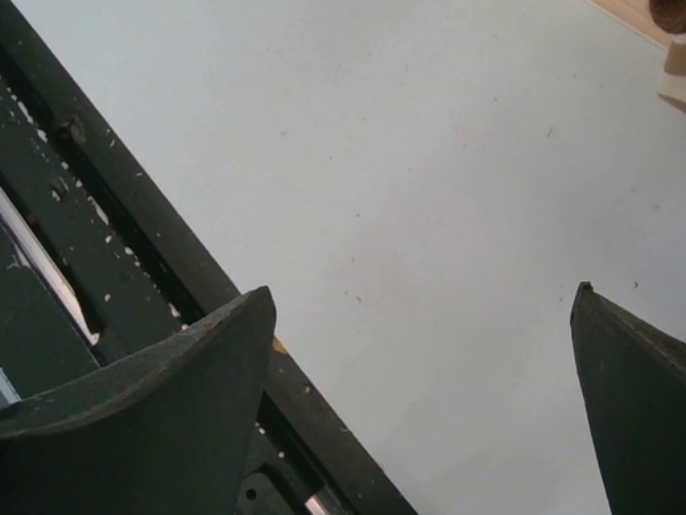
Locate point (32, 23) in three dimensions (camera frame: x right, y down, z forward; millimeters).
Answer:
(-226, -172, 446)

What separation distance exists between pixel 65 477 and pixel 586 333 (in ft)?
0.35

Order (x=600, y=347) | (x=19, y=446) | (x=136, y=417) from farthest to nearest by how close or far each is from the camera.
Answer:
(x=600, y=347) → (x=136, y=417) → (x=19, y=446)

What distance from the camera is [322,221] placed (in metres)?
0.36

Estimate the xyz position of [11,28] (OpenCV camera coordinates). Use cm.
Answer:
(-24.4, -17.0, 45.4)

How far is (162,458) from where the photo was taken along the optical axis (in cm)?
9.2

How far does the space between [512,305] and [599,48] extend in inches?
6.48

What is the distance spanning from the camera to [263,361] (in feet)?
0.47

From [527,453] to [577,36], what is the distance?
25.0 centimetres

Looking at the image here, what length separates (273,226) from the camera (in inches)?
14.78

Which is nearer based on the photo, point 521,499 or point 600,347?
point 600,347

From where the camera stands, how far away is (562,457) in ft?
1.02

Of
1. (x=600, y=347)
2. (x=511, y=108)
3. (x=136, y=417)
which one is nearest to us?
(x=136, y=417)

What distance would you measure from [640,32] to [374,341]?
24.5cm

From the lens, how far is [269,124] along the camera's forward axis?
1.253 ft

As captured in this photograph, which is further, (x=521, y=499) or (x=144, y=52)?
(x=144, y=52)

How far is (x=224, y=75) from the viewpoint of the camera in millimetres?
395

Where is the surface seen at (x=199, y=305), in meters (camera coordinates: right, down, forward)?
(-0.091, 0.031, 0.387)

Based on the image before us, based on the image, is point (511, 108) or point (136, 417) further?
point (511, 108)

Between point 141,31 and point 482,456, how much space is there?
0.36 m

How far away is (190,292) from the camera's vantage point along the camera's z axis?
389 mm

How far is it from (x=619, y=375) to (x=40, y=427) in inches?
3.75

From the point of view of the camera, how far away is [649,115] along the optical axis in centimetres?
31.0
